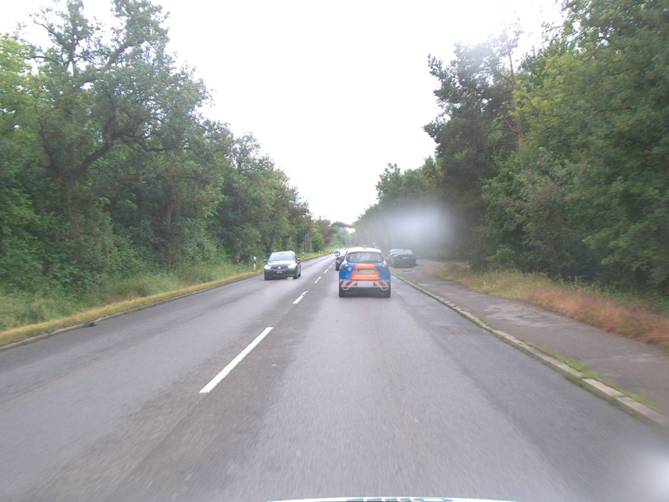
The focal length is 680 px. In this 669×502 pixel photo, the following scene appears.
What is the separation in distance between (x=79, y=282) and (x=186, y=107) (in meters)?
6.47

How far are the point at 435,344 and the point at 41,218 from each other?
52.0ft

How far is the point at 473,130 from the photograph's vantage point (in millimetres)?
31461

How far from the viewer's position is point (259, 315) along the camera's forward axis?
52.2 ft

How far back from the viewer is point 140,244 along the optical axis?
108ft

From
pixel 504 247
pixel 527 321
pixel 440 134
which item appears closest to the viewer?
pixel 527 321

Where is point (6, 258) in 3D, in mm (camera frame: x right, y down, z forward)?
(-9231, 202, 19448)

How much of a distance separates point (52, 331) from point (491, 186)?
58.3 feet

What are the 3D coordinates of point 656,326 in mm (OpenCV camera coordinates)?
(5150, 1157, 10595)

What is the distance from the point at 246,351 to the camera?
10.2m

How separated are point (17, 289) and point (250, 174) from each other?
34801mm

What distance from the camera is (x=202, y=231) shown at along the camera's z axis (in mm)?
44084

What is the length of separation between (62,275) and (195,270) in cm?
1467

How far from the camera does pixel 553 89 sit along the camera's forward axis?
59.0 ft

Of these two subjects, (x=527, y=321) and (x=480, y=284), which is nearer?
(x=527, y=321)

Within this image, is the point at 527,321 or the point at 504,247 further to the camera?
the point at 504,247

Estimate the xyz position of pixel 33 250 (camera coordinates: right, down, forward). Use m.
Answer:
(-8.60, -0.01, 19.74)

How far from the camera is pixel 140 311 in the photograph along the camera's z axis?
18747 mm

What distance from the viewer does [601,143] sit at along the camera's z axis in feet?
44.5

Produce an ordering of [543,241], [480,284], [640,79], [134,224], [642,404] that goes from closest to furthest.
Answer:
1. [642,404]
2. [640,79]
3. [543,241]
4. [480,284]
5. [134,224]

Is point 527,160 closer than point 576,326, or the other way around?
point 576,326

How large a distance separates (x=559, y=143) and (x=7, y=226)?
19845 millimetres

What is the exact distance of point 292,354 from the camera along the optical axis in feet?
32.0
